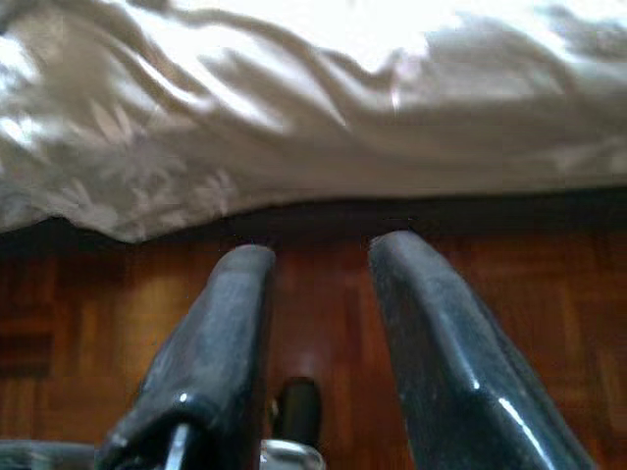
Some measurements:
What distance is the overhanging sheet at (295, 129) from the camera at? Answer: 324 mm.
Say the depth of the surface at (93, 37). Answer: 298 mm.
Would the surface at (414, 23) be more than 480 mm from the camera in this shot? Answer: No.
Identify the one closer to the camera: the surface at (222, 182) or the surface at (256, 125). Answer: The surface at (256, 125).
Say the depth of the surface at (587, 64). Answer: 305 mm.
